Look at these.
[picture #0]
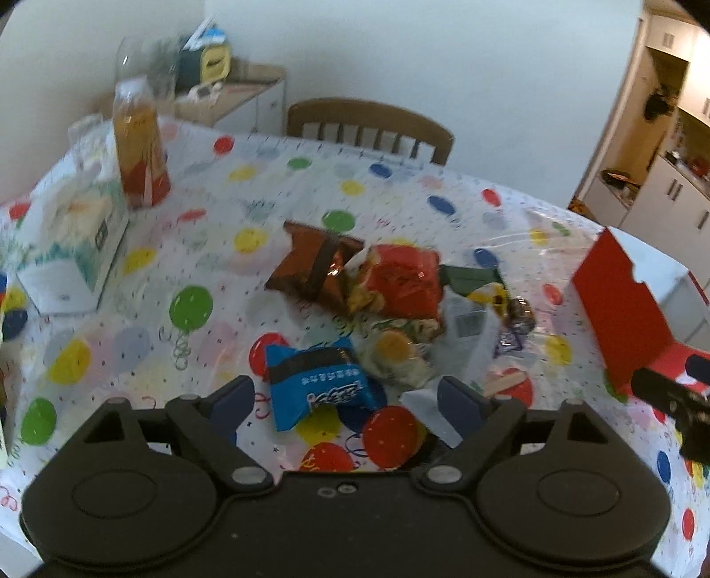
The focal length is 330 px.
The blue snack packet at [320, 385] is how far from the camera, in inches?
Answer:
8.8
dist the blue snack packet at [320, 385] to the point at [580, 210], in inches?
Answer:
123.2
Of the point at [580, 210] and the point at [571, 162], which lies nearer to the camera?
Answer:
point at [571, 162]
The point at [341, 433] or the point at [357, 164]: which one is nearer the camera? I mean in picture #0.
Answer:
point at [341, 433]
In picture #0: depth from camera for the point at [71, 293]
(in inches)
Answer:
9.2
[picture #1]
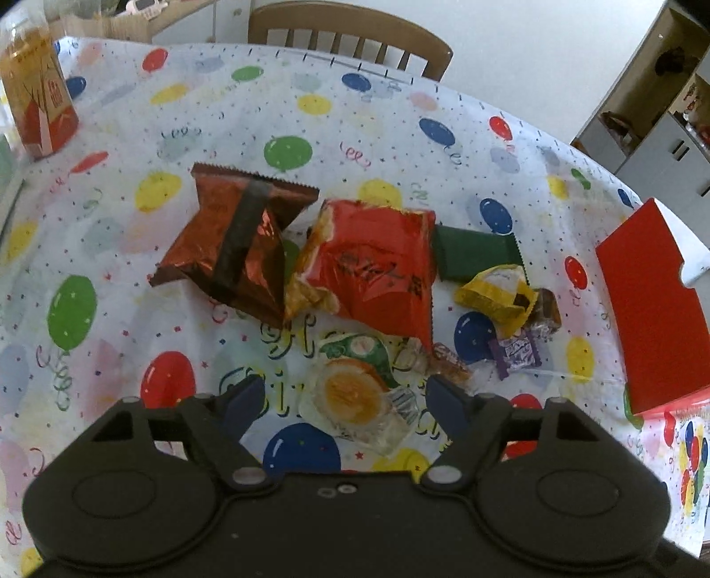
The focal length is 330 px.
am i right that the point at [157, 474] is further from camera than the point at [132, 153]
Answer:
nope
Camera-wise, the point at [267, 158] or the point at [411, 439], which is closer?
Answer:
point at [411, 439]
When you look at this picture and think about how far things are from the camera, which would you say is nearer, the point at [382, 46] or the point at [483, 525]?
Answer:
point at [483, 525]
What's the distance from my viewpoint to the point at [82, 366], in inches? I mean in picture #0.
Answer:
8.6
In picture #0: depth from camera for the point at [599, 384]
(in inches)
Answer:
11.5
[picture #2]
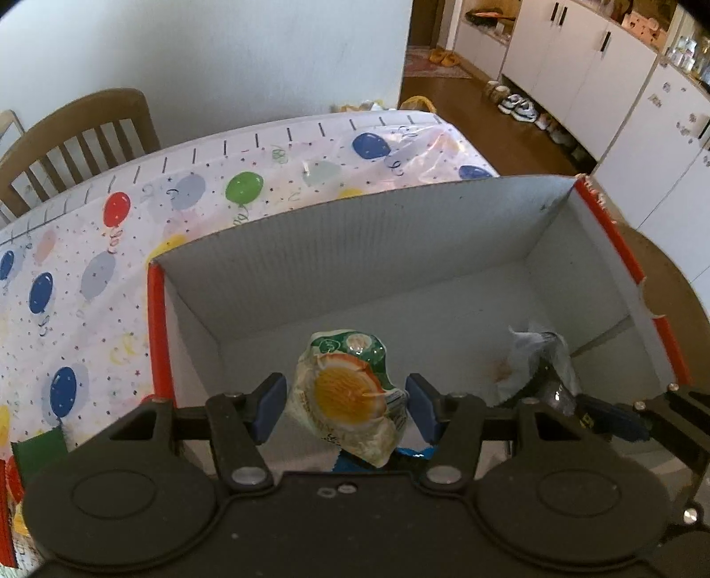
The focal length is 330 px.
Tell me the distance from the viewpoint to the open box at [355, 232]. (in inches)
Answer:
6.8
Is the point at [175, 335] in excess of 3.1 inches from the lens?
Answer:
yep
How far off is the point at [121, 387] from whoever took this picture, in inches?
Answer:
8.1
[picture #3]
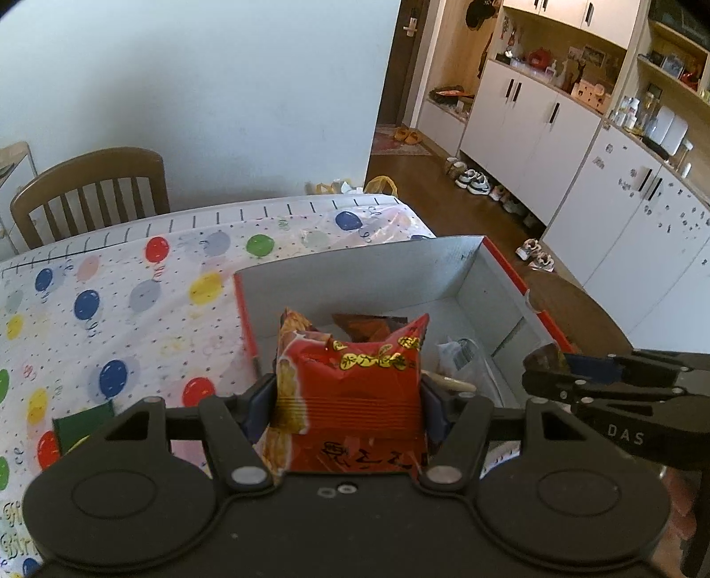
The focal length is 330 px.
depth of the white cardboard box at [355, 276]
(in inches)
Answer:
12.7
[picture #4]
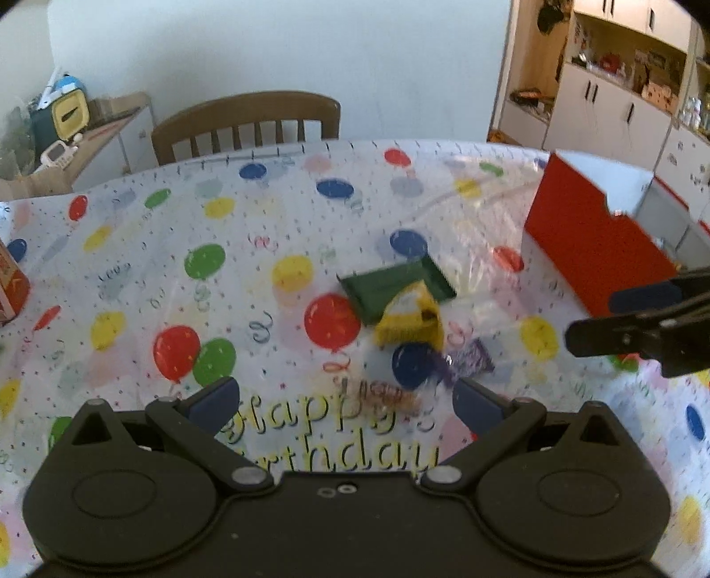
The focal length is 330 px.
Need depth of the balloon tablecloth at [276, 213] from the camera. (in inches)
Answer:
13.6
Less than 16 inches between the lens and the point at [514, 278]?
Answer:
yep
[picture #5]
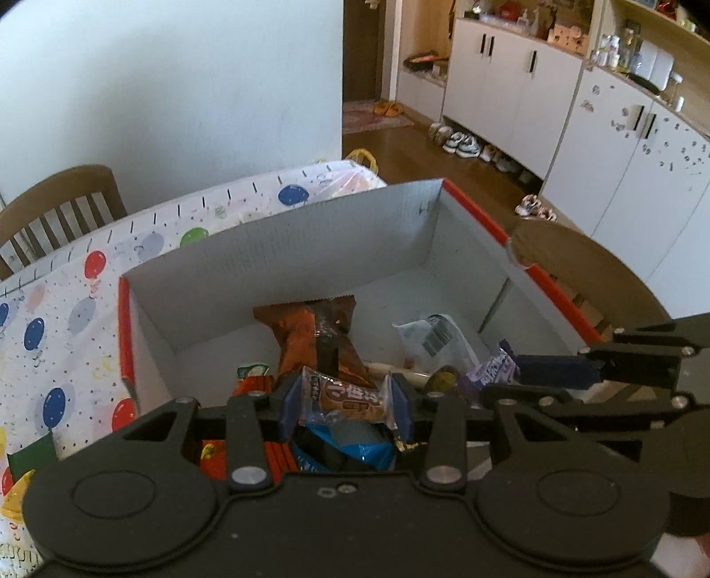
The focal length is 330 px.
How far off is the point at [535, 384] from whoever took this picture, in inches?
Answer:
6.6
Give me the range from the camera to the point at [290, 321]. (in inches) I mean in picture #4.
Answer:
9.9
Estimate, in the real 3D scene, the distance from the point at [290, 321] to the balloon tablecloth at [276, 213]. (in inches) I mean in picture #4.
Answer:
5.9
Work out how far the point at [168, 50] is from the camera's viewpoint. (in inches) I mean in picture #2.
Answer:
23.6
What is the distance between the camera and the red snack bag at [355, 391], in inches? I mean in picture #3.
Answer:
4.6
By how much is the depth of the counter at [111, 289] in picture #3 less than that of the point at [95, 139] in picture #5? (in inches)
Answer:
13.5
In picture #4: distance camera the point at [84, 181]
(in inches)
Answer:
17.8
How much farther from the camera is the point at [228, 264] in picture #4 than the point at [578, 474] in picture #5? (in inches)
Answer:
9.5
